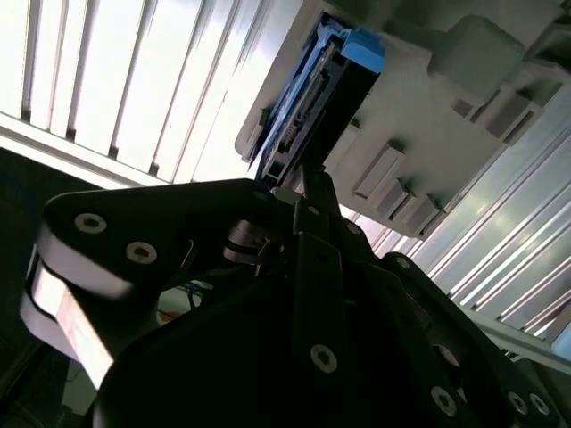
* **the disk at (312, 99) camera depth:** 0.148 metres
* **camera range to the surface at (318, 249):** 0.099 metres
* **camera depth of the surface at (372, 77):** 0.141 metres
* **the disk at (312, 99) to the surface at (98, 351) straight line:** 0.120 metres
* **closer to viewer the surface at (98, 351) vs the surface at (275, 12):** The surface at (98, 351)
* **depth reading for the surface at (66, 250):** 0.070 metres
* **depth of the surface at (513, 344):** 0.453 metres
